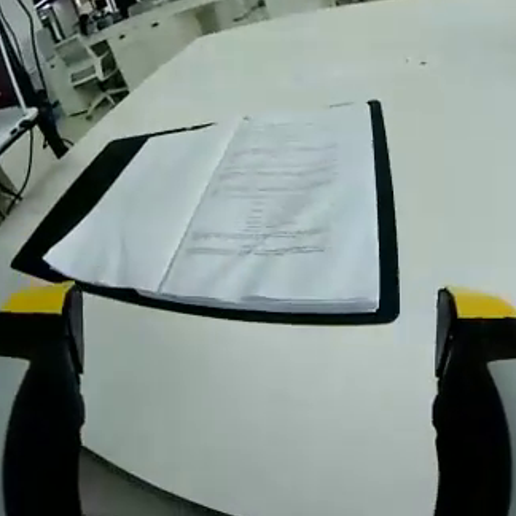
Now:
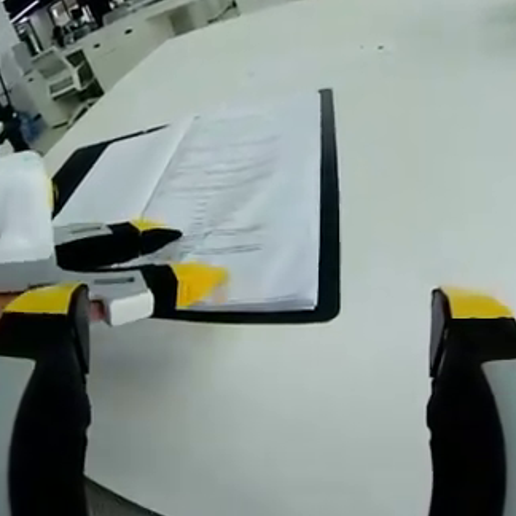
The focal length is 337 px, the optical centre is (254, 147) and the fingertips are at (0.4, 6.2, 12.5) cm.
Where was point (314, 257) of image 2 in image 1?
[375, 262]
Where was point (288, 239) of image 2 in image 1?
[349, 243]
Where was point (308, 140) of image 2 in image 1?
[363, 150]
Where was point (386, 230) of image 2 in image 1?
[438, 239]
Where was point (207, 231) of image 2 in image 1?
[267, 232]
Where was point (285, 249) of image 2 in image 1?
[347, 253]
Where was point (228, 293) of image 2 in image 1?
[292, 293]
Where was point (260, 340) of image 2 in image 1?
[319, 339]
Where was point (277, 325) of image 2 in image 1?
[337, 326]
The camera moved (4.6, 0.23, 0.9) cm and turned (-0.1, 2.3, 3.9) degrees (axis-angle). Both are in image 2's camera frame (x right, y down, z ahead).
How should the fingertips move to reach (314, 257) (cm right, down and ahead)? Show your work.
Match in image 1: (375, 262)
Lens distortion: too large to triangulate
Estimated depth ≈ 23.2 cm
Right of the camera ≈ 4.4 cm
Down from the camera ≈ 7.9 cm
From the fingertips = (right, down, depth) - fingertips = (4.4, 7.9, 23.2) - (0.4, 6.2, 12.5) = (4.0, 1.7, 10.7) cm
Between the fingers? no
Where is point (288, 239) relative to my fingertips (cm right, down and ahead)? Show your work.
Match in image 1: (349, 243)
Lens distortion: too large to triangulate
Estimated depth ≈ 25.0 cm
Right of the camera ≈ 2.6 cm
Down from the camera ≈ 7.0 cm
From the fingertips = (right, down, depth) - fingertips = (2.6, 7.0, 25.0) - (0.4, 6.2, 12.5) = (2.2, 0.8, 12.5) cm
Between the fingers? no
